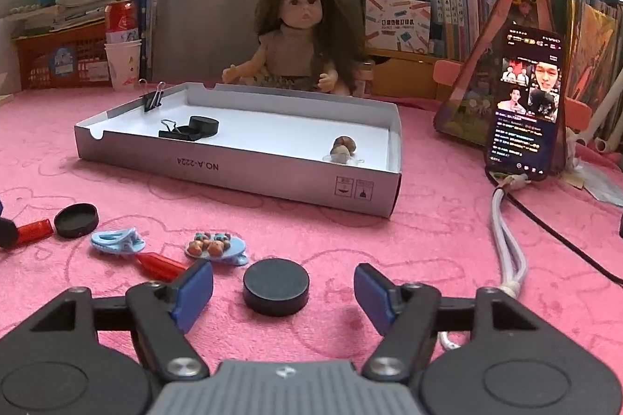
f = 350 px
Prompt: Find the true width of the black puck near (276,285). Measure in centimeters. Round it.
Response: 3 centimetres.

Prompt: what is distance between the box near (398,24) and the black puck near (276,285)
(a) 29 centimetres
(b) 54 centimetres
Response: (b) 54 centimetres

Prompt: Report the depth value at the phone near (529,94).
(a) 15 centimetres
(b) 30 centimetres
Response: (b) 30 centimetres

